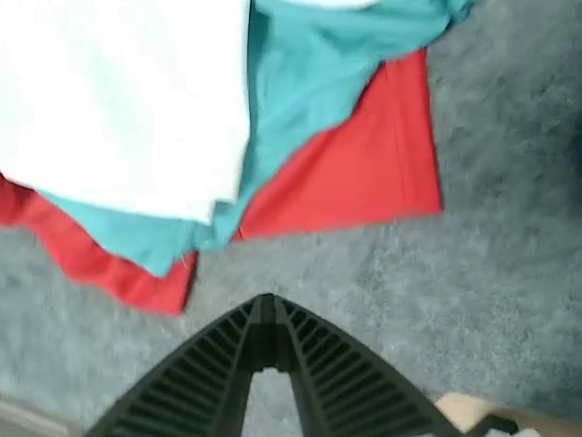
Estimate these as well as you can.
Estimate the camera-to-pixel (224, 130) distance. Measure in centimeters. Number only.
23.5
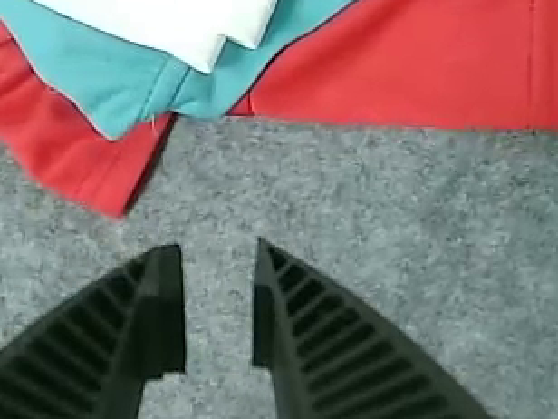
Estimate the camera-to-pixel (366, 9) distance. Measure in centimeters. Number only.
26.0
